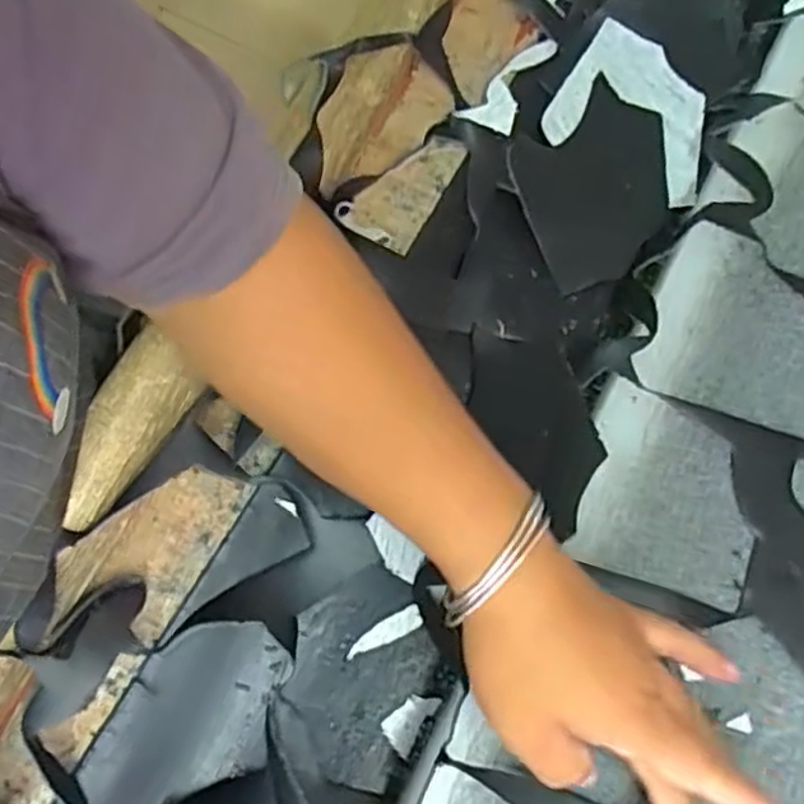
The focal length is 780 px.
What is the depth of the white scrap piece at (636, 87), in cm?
50.4
